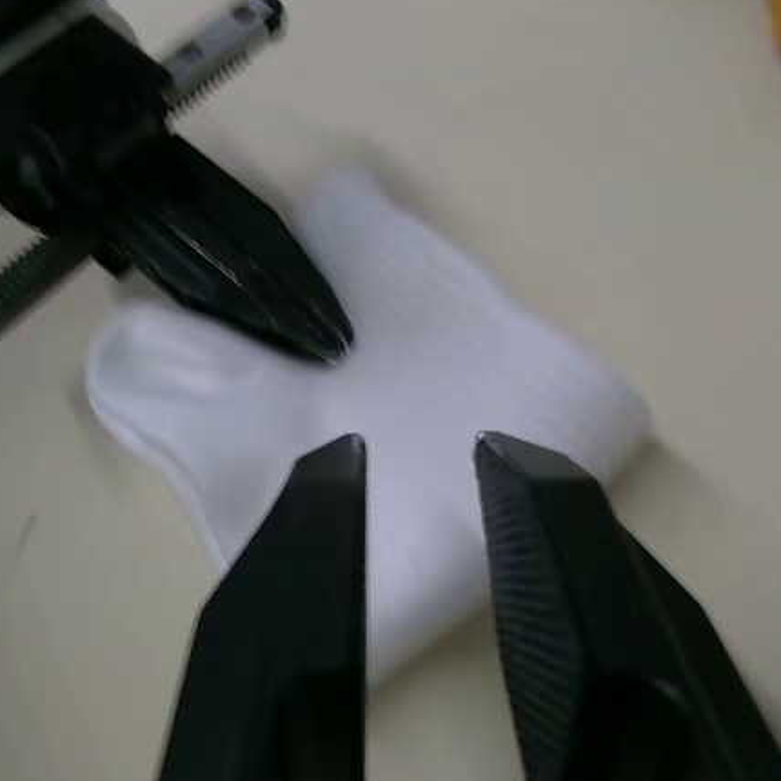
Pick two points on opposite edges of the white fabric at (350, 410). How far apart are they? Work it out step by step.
Real span ≈ 9.0 cm
Endpoints: (211, 550), (487, 274)
Apparent span = √((487 - 211)² + (550 - 274)²) = 390 px
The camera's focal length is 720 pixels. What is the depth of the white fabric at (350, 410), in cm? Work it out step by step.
Distance from the camera = focal length × real span / apparent span = 720 × 9.0 / 390 = 16.6 cm
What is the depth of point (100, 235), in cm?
19.4
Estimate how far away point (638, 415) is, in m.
0.140
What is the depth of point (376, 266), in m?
0.187
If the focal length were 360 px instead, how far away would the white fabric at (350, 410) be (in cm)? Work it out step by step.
Distance from the camera = focal length × real span / apparent span = 360 × 9.0 / 390 = 8.3 cm
